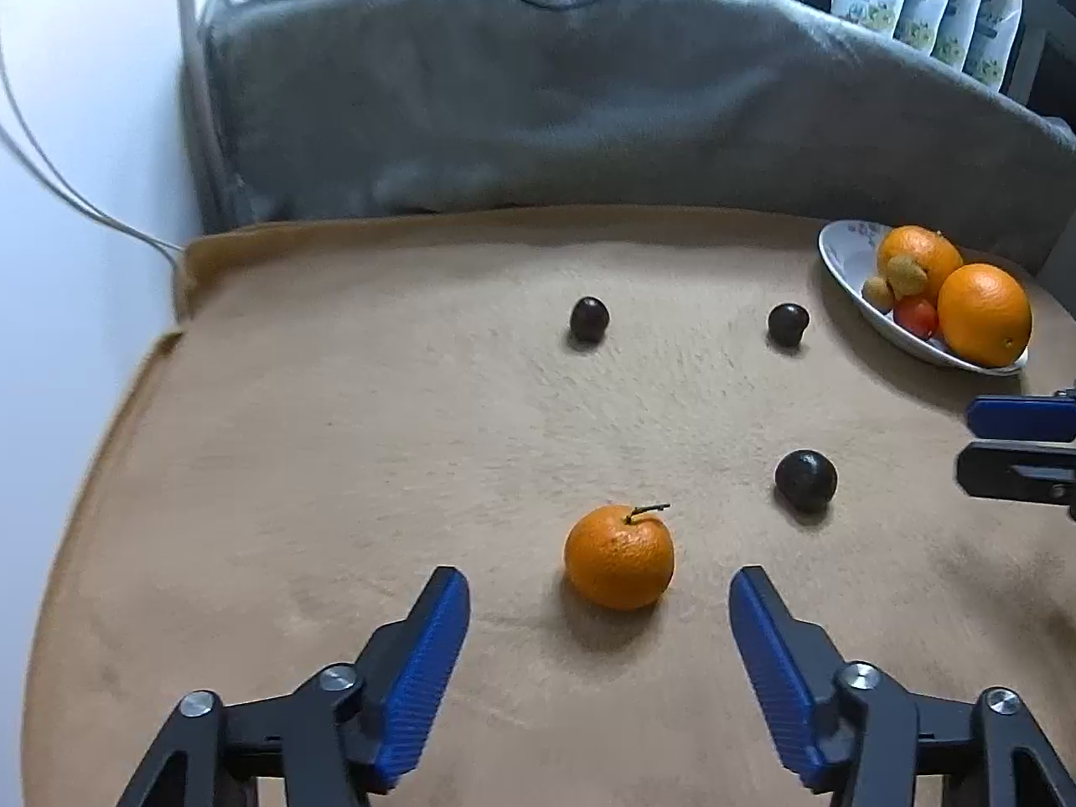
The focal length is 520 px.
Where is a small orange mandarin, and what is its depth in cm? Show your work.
Position in the image: (619, 556)
Endpoints: (563, 558), (675, 558)
Apparent size = 675 - 563 = 112 px
Actual size ≈ 3.6 cm
Distance from the camera = focal length × actual size / apparent size = 520 × 3.6 / 112 = 16.7 cm
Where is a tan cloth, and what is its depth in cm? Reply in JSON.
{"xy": [359, 473], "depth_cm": 20.1}
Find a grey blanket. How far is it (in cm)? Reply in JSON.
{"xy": [611, 95], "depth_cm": 27.4}
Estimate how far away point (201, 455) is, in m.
0.196
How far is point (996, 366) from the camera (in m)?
0.243
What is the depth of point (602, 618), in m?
0.172
